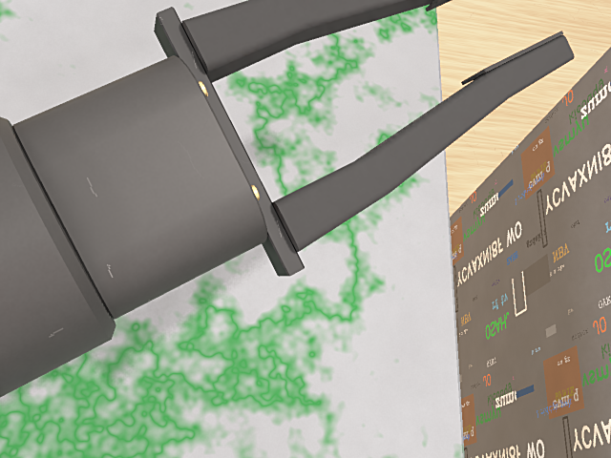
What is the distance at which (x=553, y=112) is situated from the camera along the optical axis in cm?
68.7

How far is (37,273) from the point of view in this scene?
0.188m

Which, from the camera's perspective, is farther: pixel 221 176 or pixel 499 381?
pixel 499 381

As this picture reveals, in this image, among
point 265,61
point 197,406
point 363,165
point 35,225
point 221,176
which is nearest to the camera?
point 35,225

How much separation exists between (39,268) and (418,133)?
12.3cm

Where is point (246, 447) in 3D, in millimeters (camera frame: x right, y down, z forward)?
(-29, 106, 366)

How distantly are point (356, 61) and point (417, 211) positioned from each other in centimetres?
10.5

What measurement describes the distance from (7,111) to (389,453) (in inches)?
10.71

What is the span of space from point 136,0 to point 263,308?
205 millimetres

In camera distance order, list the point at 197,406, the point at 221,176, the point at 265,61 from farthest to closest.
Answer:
1. the point at 265,61
2. the point at 197,406
3. the point at 221,176

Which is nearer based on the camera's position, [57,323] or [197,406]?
[57,323]

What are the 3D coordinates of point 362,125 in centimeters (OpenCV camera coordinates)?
(3.4, -6.2, 45.2)

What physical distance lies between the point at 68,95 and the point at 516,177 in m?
0.473

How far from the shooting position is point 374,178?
0.237m

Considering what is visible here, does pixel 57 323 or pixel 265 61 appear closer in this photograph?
pixel 57 323

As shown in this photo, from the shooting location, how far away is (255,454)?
0.366m

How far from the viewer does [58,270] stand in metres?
0.190

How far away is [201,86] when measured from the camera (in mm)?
219

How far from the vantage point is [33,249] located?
0.187 meters

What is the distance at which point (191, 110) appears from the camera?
21.5 cm

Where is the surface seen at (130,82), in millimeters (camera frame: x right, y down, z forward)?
(-51, -42, 218)

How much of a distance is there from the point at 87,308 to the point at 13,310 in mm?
18

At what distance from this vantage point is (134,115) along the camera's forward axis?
21.2cm
